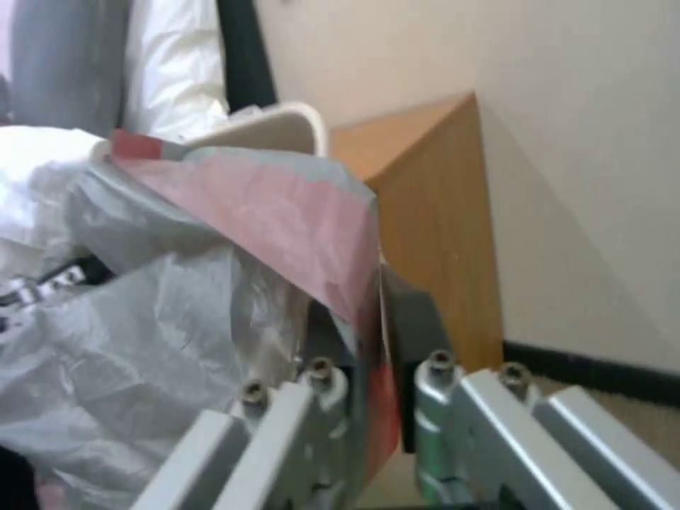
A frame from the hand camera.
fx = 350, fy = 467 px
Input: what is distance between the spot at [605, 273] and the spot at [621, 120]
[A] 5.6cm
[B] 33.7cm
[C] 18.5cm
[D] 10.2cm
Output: C
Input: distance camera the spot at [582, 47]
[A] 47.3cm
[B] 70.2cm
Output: A
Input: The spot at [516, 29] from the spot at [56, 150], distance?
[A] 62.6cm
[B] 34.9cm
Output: A
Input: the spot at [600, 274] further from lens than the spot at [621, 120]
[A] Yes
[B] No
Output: A
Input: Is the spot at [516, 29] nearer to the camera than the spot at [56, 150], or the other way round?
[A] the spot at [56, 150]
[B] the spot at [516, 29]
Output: A
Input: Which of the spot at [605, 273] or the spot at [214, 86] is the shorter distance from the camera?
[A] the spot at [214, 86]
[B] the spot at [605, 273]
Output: B
